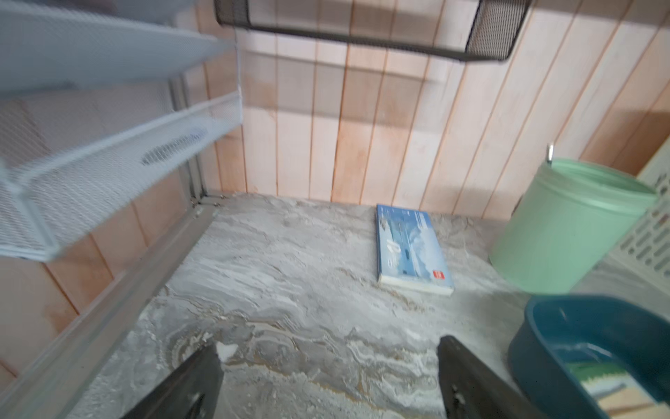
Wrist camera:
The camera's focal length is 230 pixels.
Verify: the surface at (521, 340) has smaller depth from the camera than the surface at (380, 29).
Yep

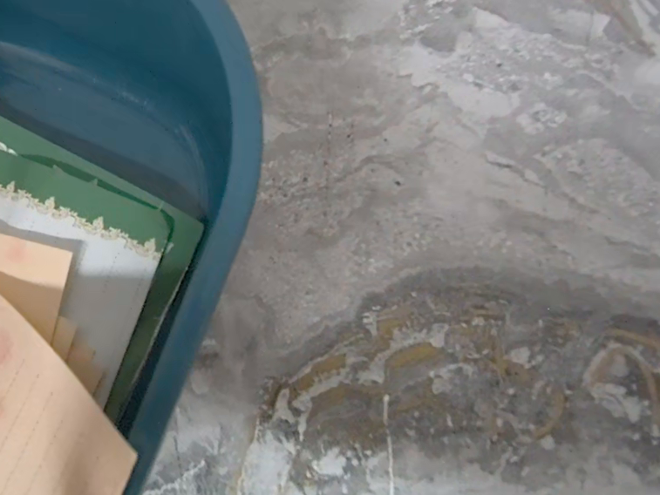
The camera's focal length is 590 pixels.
Verify: the surface at (78, 385) has smaller depth from the camera than the surface at (489, 34).
Yep

